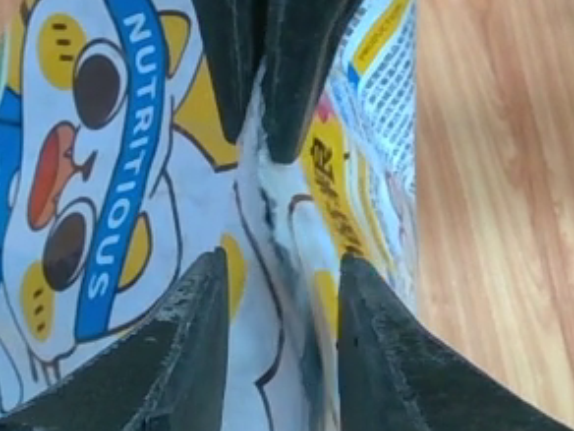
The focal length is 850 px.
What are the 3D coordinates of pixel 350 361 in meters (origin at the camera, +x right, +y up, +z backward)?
(0.009, -0.021, -0.127)

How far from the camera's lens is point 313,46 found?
0.14m

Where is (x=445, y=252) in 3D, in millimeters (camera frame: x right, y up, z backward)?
(81, -19, -438)

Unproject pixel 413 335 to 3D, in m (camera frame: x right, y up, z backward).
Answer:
(0.016, -0.015, -0.108)

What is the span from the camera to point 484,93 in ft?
1.53

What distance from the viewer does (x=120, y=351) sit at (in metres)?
0.10

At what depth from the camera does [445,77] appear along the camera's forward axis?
46.7 cm

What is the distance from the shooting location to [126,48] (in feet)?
0.78

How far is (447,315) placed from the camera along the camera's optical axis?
42.8 cm

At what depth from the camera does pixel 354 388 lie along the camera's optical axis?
0.400 ft

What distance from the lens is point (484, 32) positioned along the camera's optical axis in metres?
0.48

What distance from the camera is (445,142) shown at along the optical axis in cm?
45.6

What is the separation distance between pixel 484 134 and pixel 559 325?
0.11 m
